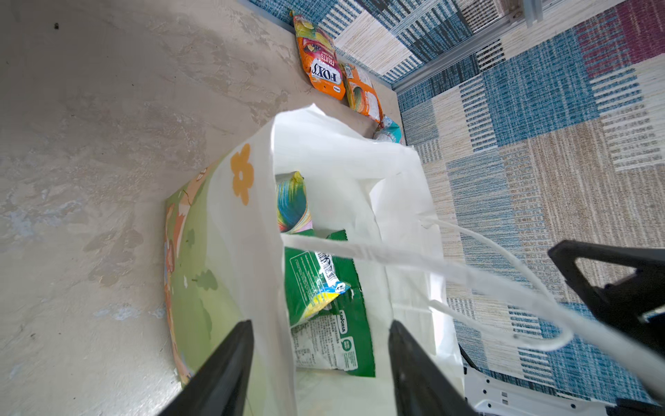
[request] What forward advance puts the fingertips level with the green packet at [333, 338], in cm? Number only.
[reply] 9.8
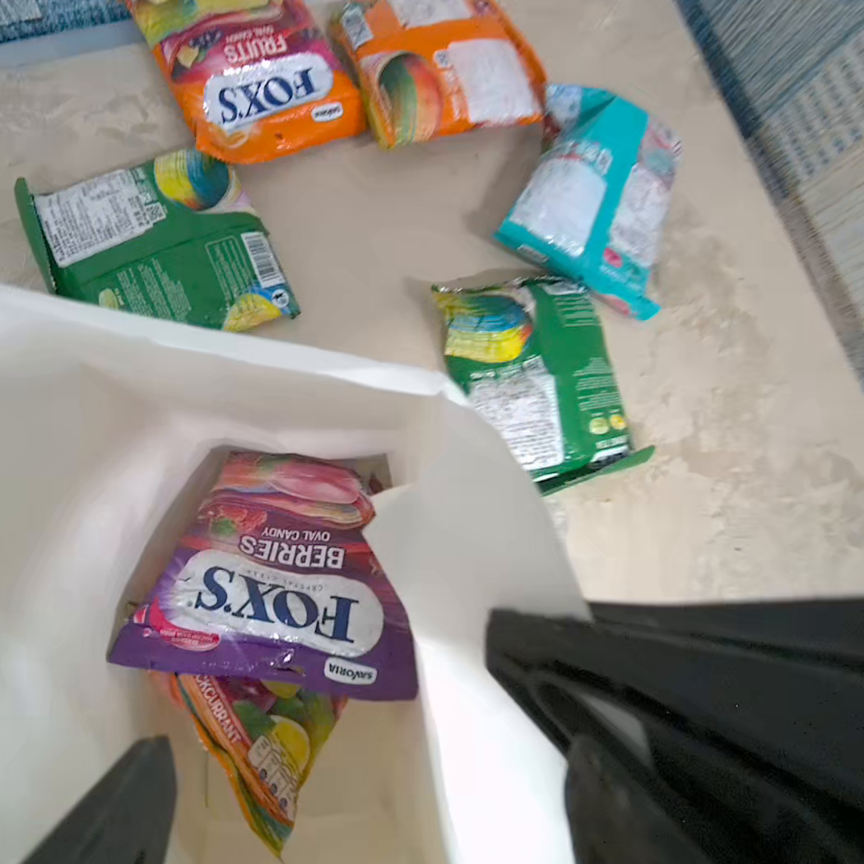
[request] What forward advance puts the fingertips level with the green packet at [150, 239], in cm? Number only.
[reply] 31.8
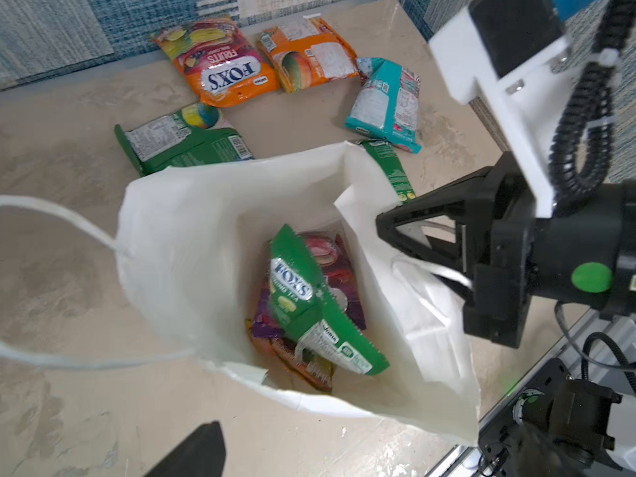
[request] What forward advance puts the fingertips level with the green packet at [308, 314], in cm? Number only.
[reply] 14.6
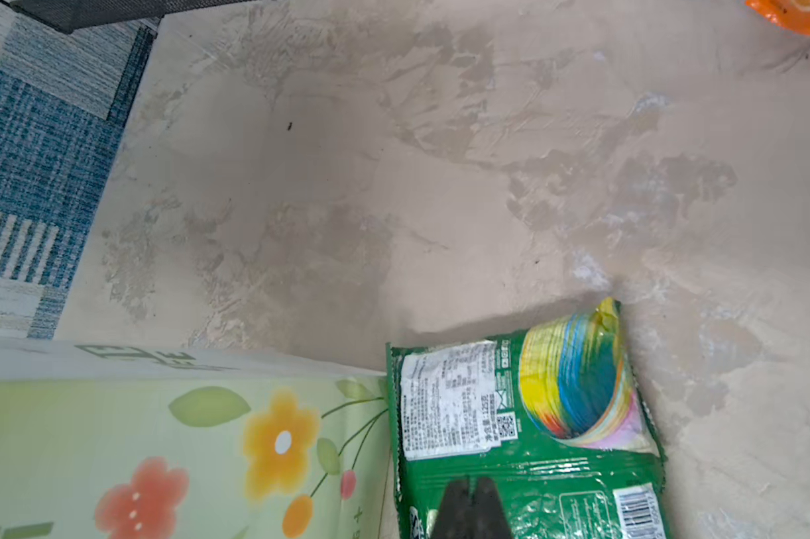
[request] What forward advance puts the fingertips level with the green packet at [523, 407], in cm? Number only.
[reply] 11.0
